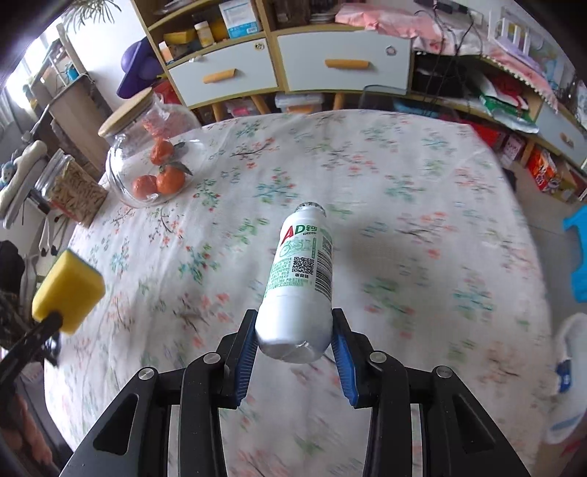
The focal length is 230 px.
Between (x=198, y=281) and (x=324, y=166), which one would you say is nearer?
(x=198, y=281)

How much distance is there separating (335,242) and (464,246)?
4.87 inches

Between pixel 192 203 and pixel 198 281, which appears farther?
pixel 192 203

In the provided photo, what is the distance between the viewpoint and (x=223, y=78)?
1.706 feet

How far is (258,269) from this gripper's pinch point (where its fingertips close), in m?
0.074

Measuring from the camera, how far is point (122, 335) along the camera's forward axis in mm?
179

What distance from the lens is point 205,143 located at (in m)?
0.276

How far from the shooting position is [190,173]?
0.242 meters

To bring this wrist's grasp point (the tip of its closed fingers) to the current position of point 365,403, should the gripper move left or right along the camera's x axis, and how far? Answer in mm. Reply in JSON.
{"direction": "right", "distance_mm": 23}

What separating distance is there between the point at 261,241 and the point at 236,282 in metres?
0.043

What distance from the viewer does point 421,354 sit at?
5.48 inches

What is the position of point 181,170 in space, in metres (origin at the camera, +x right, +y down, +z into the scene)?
(-0.137, -0.107, 0.234)

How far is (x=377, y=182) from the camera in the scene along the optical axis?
0.682 feet

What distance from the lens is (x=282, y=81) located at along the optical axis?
533 millimetres

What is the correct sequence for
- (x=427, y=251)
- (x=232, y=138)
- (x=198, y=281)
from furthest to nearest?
1. (x=232, y=138)
2. (x=198, y=281)
3. (x=427, y=251)

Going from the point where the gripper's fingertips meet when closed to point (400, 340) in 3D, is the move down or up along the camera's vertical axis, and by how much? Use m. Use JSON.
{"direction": "down", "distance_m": 0.024}

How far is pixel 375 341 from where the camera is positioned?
0.494 ft

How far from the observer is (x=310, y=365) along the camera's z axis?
0.152 metres

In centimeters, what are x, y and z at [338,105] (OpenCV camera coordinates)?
(14.5, -50.8, 61.8)

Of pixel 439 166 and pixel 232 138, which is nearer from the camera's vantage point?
pixel 439 166

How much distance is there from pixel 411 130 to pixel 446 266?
0.634ft

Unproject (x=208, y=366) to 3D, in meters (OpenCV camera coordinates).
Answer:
(-0.030, 0.038, 0.069)

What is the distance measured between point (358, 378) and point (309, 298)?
0.136ft

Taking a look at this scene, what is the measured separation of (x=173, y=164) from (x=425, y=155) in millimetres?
301

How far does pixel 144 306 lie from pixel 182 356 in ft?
0.228

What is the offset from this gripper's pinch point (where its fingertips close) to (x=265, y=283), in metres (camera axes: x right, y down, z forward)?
(-0.025, -0.016, 0.055)

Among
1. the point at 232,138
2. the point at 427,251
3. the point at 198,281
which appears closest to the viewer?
the point at 427,251
